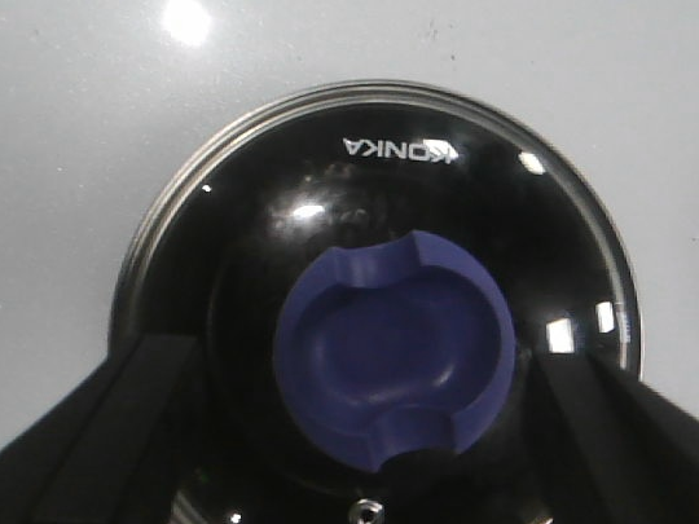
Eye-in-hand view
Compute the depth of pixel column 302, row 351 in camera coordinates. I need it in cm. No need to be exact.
16 centimeters
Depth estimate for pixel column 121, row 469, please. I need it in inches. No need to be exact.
3 inches
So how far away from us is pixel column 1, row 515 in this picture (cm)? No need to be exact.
7 centimeters
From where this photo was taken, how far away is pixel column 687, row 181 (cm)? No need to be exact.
30 centimeters
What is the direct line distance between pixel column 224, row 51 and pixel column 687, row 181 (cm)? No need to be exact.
23 centimeters
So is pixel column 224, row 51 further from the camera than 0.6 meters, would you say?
nope
